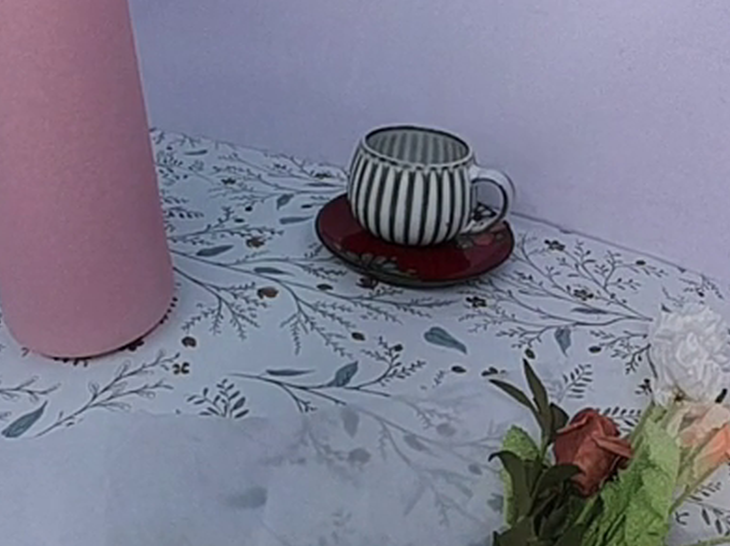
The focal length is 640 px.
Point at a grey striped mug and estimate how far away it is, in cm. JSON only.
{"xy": [410, 176], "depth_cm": 44.2}
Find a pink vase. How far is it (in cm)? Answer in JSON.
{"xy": [62, 163], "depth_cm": 30.6}
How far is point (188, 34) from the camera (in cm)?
62.9
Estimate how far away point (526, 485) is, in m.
0.28
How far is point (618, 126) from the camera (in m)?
0.47
